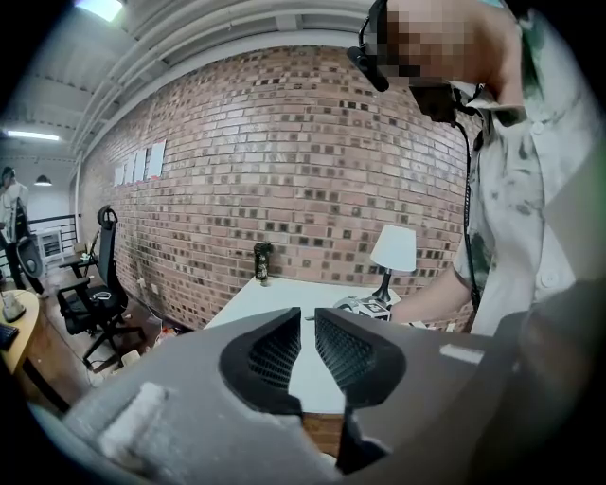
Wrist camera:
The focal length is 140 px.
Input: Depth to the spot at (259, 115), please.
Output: The depth of the spot at (259, 115) is 61.4 centimeters.
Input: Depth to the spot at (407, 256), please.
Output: The depth of the spot at (407, 256) is 52.7 centimeters.
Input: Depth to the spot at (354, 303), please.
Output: The depth of the spot at (354, 303) is 40.3 centimeters.
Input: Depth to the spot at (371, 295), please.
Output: The depth of the spot at (371, 295) is 66.5 centimeters.
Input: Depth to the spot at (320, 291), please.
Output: The depth of the spot at (320, 291) is 67.5 centimeters.
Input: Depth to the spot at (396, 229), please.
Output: The depth of the spot at (396, 229) is 55.0 centimeters.
